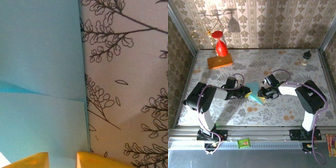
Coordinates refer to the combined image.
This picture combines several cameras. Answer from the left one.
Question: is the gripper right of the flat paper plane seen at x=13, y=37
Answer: Yes.

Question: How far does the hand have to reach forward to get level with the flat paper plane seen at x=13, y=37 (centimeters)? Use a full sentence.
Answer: The fingertips would draw level with the flat paper plane seen at x=13, y=37 after a forward move of 3 cm.

